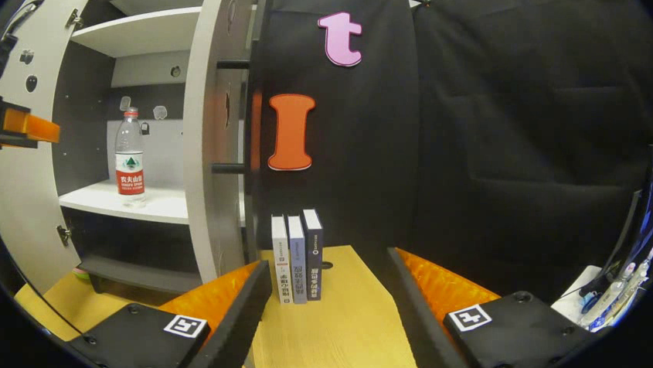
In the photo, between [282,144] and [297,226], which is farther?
[282,144]

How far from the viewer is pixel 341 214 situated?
36.77 inches

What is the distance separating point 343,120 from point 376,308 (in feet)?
2.297

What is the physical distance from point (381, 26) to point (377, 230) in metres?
0.960

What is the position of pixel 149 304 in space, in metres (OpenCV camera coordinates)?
(-0.464, 0.394, 0.452)

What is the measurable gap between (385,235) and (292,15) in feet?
3.506

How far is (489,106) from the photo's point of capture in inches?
27.15

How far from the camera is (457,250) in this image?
34.34 inches

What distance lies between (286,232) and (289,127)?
15.72 inches

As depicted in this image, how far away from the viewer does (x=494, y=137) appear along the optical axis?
0.705 meters

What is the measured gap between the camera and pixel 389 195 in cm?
96.7

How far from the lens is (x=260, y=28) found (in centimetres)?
31.5

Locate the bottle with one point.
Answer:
(130, 156)

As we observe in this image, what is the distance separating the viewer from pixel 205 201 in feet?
0.532

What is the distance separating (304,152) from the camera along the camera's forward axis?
2.676 ft

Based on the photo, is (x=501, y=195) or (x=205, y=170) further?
(x=501, y=195)

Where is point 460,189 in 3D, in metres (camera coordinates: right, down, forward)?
(0.517, 0.036, 0.852)

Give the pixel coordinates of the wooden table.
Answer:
(327,342)
